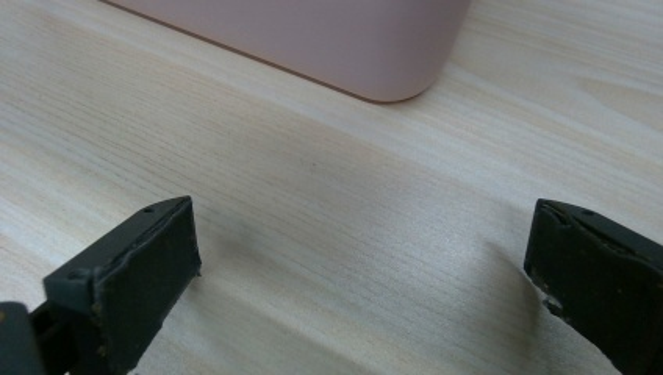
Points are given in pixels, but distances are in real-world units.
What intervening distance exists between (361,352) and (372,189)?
4.8 cm

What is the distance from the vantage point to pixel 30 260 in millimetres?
99

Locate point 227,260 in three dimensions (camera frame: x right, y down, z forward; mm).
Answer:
(-30, 21, 99)

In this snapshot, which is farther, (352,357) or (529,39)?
(529,39)

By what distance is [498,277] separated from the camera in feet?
0.319

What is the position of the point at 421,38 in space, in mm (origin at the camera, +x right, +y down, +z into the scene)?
(26, -43, 97)

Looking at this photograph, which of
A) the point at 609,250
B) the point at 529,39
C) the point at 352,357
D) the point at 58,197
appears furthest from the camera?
the point at 529,39

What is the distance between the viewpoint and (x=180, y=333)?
90 millimetres

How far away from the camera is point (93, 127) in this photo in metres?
0.121

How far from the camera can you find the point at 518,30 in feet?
0.480

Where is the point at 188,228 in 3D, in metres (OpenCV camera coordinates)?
(-0.033, 0.010, 0.078)

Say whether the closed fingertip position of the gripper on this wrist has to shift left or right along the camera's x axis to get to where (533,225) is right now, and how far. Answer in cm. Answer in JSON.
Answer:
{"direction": "right", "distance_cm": 4.0}

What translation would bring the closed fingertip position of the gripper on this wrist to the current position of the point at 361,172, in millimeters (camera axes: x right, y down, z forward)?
(1, -11, 1)

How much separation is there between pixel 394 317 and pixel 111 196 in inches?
3.75

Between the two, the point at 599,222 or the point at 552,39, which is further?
the point at 552,39

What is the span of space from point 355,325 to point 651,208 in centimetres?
10.1

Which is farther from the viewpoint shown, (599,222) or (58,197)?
(58,197)

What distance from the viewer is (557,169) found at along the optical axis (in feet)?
0.373

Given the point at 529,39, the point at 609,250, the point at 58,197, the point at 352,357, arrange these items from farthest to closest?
the point at 529,39, the point at 58,197, the point at 352,357, the point at 609,250

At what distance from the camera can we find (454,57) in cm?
13.8

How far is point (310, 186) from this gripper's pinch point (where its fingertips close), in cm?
1.7

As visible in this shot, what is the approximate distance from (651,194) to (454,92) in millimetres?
71

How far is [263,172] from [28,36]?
0.410 ft

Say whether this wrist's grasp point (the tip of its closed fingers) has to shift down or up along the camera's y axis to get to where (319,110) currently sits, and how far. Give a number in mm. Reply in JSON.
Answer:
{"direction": "up", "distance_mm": 35}

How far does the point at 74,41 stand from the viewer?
0.142 m

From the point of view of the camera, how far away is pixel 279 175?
0.368 feet

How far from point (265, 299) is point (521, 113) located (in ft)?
0.363
